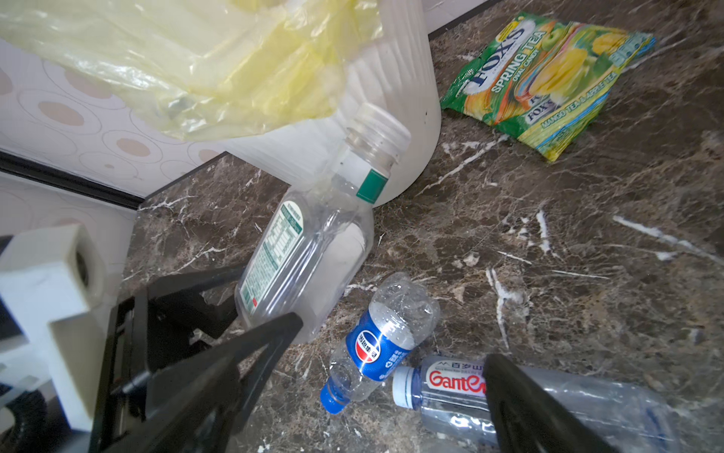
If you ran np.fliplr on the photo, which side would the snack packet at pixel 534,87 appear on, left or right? Left
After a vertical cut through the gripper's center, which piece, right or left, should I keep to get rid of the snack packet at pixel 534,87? Left
